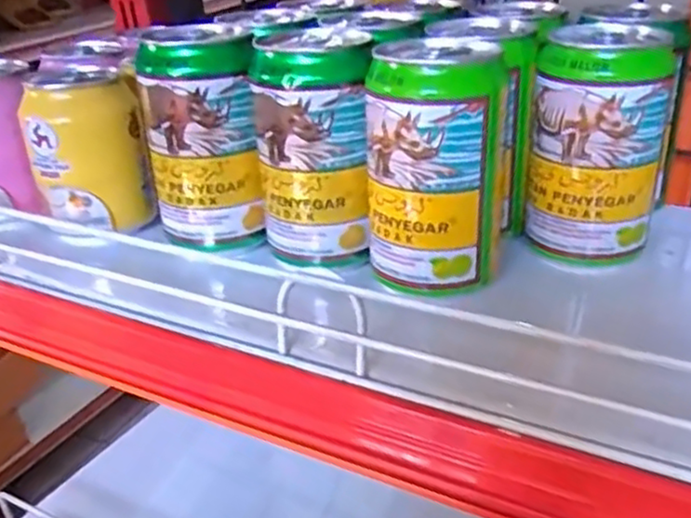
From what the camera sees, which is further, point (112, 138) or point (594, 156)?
point (112, 138)

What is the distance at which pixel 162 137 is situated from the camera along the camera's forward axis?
1.213 feet

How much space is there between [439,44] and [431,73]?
0.102ft

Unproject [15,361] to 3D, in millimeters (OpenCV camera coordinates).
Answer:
(-621, 194, 1345)

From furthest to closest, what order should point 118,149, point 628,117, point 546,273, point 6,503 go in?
point 6,503, point 118,149, point 546,273, point 628,117

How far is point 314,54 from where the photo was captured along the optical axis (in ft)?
1.092

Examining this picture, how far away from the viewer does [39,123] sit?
0.391 metres

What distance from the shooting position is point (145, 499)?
2.016 ft

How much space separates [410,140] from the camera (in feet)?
0.989

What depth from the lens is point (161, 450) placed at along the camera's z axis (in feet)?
2.061

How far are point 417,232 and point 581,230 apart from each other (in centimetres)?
9.2

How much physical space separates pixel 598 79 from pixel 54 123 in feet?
0.925

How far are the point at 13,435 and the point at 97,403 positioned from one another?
0.171 m

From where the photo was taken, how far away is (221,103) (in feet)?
1.172

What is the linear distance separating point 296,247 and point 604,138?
0.528 feet

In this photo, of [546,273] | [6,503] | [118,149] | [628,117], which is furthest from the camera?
[6,503]

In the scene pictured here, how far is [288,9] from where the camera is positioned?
44.2 cm

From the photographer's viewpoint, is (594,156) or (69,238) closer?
(594,156)

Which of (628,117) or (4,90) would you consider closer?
(628,117)

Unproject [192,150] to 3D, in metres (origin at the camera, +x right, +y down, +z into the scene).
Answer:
(-0.077, -0.055, 0.363)

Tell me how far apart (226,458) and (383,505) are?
0.160 meters

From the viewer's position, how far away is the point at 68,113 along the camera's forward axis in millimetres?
394

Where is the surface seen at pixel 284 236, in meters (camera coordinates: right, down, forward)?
(-0.032, -0.012, 0.368)
